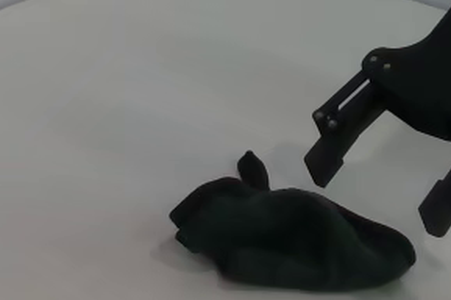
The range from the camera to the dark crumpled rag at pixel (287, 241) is 49.9 cm.
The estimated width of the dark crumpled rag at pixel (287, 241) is 5.5 cm.
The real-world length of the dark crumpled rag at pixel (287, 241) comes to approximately 11.0 cm.
